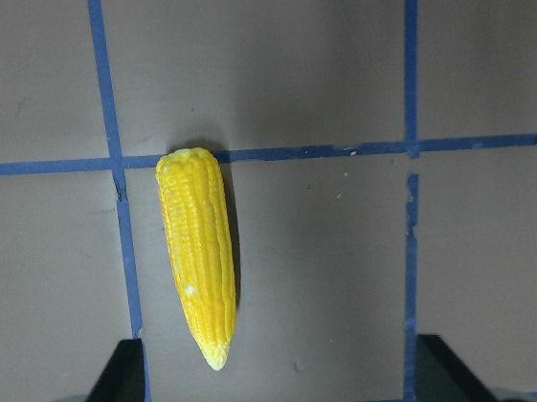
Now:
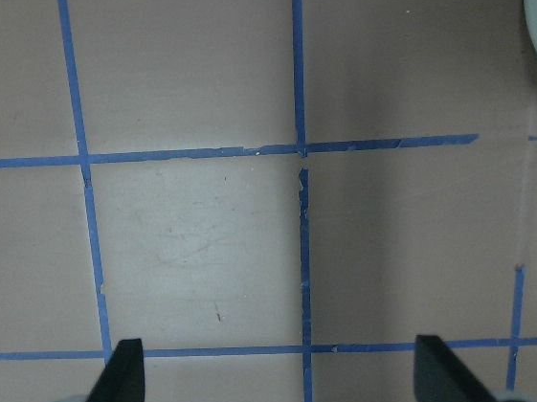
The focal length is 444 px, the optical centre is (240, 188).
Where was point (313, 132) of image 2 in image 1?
[427, 126]
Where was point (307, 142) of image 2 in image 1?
[419, 138]
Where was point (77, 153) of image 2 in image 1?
[106, 155]
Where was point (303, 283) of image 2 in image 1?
[408, 322]
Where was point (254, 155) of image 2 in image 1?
[348, 156]
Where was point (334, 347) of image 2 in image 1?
hidden
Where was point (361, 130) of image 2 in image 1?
[493, 120]
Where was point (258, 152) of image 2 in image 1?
[354, 152]
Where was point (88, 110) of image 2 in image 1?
[123, 96]
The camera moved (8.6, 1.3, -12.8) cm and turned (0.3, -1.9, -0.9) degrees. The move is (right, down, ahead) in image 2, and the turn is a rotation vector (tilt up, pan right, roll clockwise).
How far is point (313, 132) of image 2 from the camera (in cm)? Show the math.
Match in image 1: (427, 126)
Lens distortion: small
Without the rotation = (427, 126) rotated by (-0.3, 1.9, 0.9) degrees = (445, 131)
Parallax in x = 445 - 313 = 132 px
Pixels from centre = 445 - 240 = 205 px
Depth = (focal length · move right - pixels from centre · move ahead) / parallax = (444 · 8.6 - 205 · (-12.8)) / 132 = (3818.4 - (-2624)) / 132 = 6442.4 / 132 = 48.8 cm
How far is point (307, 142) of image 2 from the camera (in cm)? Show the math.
Match in image 1: (419, 138)
Lens distortion: small
Without the rotation = (419, 138) rotated by (-0.3, 1.9, 0.9) degrees = (437, 143)
Parallax in x = 437 - 307 = 130 px
Pixels from centre = 437 - 240 = 197 px
Depth = (focal length · move right - pixels from centre · move ahead) / parallax = (444 · 8.6 - 197 · (-12.8)) / 130 = (3818.4 - (-2521.6)) / 130 = 6340 / 130 = 48.8 cm
